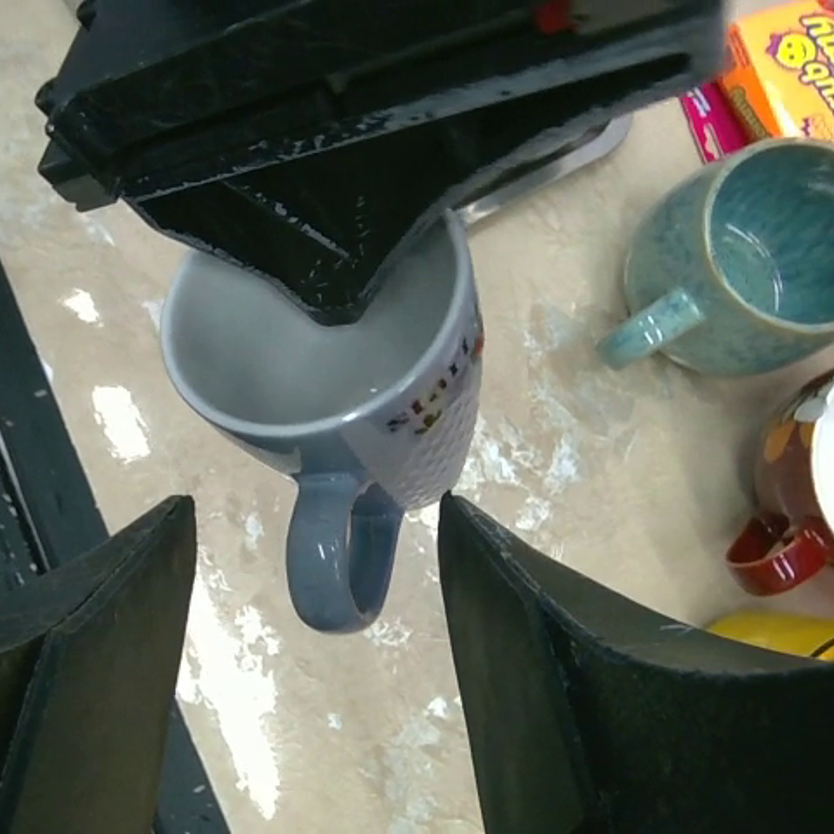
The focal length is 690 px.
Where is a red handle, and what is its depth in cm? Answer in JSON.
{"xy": [772, 556], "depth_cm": 29.4}
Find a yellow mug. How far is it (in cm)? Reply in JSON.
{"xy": [800, 635], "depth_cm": 29.9}
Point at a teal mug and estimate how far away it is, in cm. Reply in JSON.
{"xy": [746, 261], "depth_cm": 37.3}
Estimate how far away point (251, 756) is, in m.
0.35
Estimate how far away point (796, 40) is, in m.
0.36
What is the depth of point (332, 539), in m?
0.14
